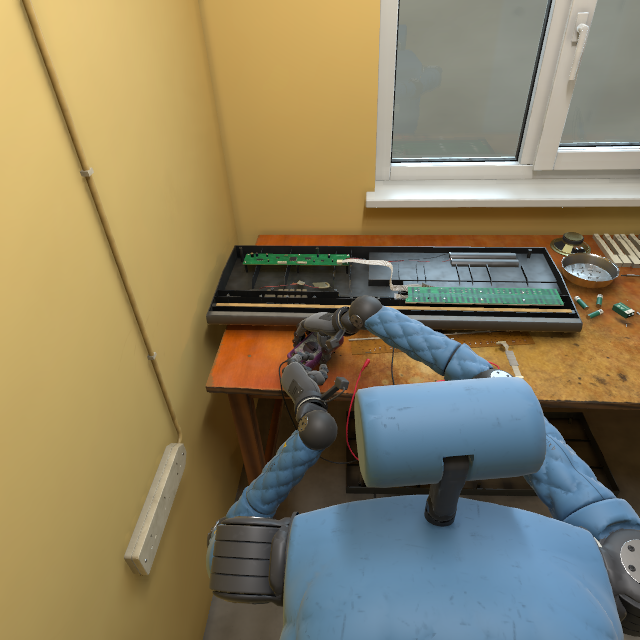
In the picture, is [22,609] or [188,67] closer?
[22,609]

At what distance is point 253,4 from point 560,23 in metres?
0.831

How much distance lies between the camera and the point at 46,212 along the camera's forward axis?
0.692 metres

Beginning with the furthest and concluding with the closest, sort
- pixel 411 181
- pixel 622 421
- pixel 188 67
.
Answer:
pixel 622 421
pixel 411 181
pixel 188 67

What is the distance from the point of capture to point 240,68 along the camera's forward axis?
139.1cm

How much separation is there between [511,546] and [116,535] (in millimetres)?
697

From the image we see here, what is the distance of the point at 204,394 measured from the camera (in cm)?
140.0

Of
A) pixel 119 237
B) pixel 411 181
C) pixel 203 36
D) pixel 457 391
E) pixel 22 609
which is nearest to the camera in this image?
pixel 457 391

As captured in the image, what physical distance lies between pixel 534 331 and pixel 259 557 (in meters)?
0.925

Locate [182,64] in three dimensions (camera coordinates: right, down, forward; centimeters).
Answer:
(-33.5, -62.2, 119.3)

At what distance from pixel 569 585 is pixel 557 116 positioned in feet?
4.476

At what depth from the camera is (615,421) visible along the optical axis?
77.07 inches

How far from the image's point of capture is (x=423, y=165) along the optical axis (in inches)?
63.63

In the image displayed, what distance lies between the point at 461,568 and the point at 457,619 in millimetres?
60

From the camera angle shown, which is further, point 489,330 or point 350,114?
point 350,114

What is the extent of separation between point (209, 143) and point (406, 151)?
84.30 inches

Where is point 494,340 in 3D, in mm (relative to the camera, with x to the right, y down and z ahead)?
(438, 51, 1232)

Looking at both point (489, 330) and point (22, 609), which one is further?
point (489, 330)

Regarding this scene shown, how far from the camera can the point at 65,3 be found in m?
0.728

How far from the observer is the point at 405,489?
1.729 meters

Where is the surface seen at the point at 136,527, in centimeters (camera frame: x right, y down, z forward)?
(-36.6, 41.4, 97.8)

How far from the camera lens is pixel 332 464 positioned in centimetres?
185.8

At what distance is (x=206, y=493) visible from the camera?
1433 millimetres
